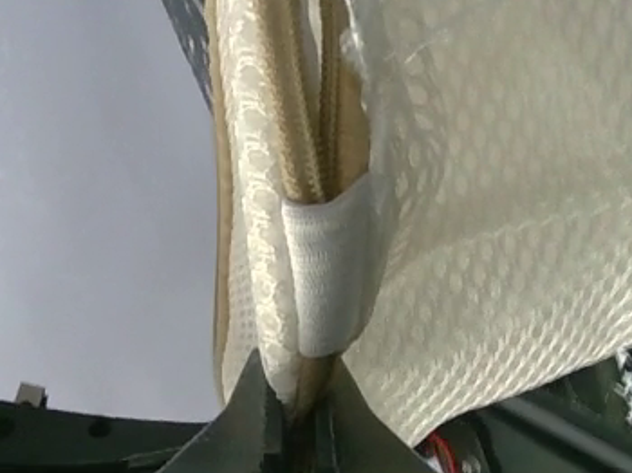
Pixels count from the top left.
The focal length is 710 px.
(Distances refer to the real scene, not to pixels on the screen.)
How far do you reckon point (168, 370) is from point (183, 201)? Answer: approx. 7.4 inches
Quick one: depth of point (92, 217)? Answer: approx. 28.3 inches
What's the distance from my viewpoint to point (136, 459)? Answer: approx. 8.1 inches
